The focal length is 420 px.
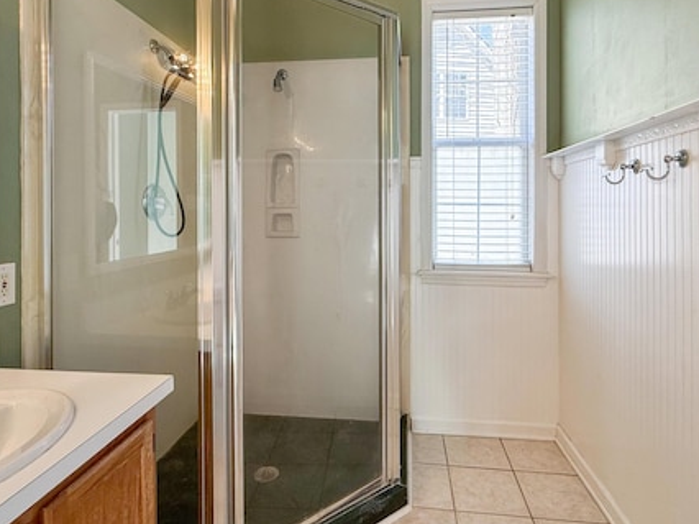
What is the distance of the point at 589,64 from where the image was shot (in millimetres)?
1820

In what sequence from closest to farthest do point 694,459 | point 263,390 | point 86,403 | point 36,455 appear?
1. point 36,455
2. point 86,403
3. point 694,459
4. point 263,390

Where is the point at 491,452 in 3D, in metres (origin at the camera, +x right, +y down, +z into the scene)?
(0.73, 0.96, 2.30)

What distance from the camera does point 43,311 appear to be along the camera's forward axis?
1.38m

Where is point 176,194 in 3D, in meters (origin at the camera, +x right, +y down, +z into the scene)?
(-0.61, -0.25, 1.45)

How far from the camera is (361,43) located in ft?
6.34

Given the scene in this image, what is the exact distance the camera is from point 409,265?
2371 mm

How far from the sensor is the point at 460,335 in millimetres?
2369

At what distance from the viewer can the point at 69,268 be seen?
144 centimetres

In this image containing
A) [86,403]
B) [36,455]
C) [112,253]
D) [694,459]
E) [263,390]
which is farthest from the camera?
[263,390]

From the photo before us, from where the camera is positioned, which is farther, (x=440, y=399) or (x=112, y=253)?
(x=440, y=399)

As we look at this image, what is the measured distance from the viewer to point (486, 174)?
7.52 feet

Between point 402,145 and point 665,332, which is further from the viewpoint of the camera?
point 402,145

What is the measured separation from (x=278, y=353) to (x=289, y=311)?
231 millimetres

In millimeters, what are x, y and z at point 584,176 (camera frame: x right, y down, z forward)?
(1076, -402, 1876)

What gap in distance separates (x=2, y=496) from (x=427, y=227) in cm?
198

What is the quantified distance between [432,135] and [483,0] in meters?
0.78

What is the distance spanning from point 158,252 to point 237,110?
0.61m

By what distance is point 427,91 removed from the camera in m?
2.23

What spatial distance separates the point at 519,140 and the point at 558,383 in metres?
1.33

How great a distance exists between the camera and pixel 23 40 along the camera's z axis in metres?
1.21

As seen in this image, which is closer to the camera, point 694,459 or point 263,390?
point 694,459

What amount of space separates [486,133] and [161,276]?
1.79 meters
